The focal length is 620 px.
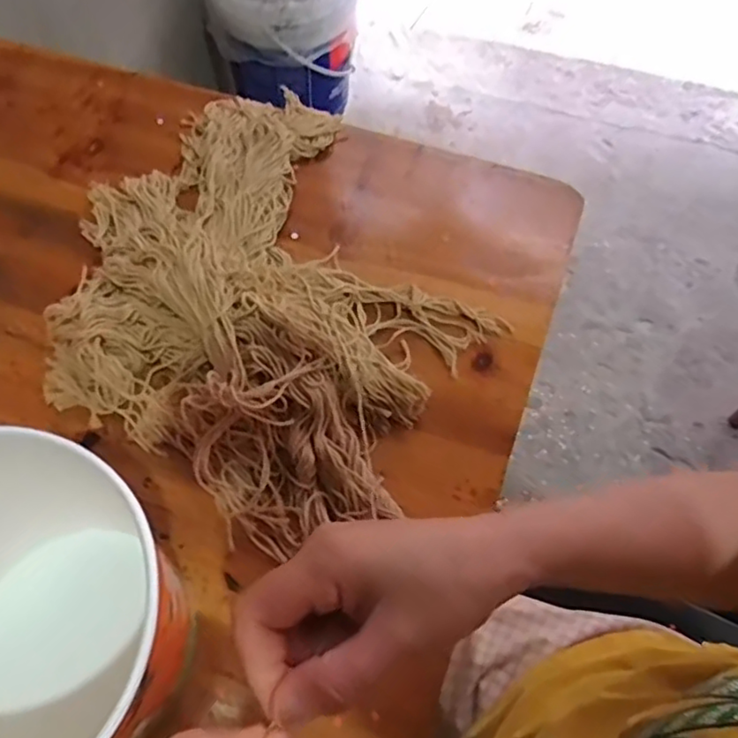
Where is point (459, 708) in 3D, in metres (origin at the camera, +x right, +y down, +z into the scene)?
(0.070, 0.264, 0.482)

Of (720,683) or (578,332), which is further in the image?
(578,332)

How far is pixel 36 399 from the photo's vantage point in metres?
0.437

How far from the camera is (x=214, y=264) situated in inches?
16.74

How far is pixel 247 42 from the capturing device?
4.129ft

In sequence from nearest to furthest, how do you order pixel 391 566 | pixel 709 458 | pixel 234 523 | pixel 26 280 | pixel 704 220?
1. pixel 391 566
2. pixel 234 523
3. pixel 26 280
4. pixel 709 458
5. pixel 704 220

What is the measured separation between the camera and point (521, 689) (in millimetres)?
447

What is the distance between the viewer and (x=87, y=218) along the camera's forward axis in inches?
19.81

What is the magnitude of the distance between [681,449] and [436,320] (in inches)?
34.05

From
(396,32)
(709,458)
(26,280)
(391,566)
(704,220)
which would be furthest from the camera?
(396,32)

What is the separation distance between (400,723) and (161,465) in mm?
215

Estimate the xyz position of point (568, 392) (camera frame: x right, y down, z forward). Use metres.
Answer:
(0.380, 0.045, 1.185)

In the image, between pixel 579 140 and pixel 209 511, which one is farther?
pixel 579 140

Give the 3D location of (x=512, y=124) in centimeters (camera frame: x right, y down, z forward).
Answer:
(34.3, -58.5, 148.3)

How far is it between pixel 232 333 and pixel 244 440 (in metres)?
0.068

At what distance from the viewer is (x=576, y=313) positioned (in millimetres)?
1232

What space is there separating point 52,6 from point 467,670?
1.111 metres

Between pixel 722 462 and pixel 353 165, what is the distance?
94.0 centimetres

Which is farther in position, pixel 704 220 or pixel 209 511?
pixel 704 220

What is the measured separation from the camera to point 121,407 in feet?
1.373

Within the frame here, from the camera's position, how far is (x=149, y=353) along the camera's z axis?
433 millimetres

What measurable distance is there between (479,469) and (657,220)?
1156 millimetres

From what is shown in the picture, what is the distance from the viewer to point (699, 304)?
1.230 meters
